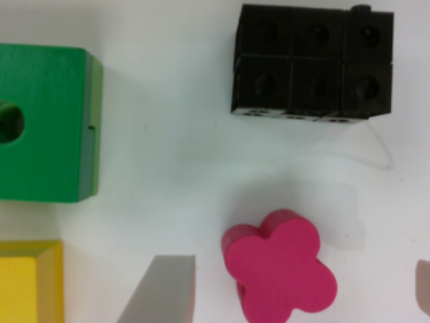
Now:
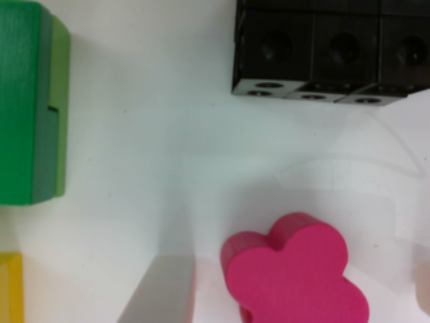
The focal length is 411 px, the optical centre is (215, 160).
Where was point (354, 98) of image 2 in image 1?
[327, 119]
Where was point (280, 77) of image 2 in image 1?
[267, 106]
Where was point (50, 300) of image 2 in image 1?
[86, 278]
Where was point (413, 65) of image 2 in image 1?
[368, 97]
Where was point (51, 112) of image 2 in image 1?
[90, 130]
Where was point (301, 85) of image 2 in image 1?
[283, 111]
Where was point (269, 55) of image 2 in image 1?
[258, 90]
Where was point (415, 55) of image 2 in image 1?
[371, 90]
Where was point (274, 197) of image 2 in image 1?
[265, 196]
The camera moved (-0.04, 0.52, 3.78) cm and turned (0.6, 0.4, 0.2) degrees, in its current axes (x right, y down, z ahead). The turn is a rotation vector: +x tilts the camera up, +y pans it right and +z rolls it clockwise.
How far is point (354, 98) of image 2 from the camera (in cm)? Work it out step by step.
In image 1: (327, 119)
Lens distortion: small
Corrected for the turn = (327, 119) rotated by (-0.6, -0.4, -0.2) degrees = (324, 123)
Shift in x = 324 - 354 = -30 px
Pixels from centre = 324 - 215 = 109 px
Depth = (focal length · move right - pixels from centre · move ahead) / shift = (411 · (-0.04) - 109 · 3.78) / (-30) = (-16.44 - 412.02) / (-30) = -428.46 / (-30) = 14.3 cm
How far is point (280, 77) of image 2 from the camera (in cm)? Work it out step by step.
In image 1: (267, 106)
Lens distortion: small
Corrected for the turn = (267, 106) rotated by (-0.6, -0.4, -0.2) degrees = (264, 110)
Shift in y = 110 - 77 = 33 px
Pixels from centre = 110 - 160 = -50 px
Depth = (focal length · move down - pixels from centre · move ahead) / shift = (411 · 0.52 - (-50) · 3.78) / 33 = (213.72 - (-189)) / 33 = 402.72 / 33 = 12.2 cm
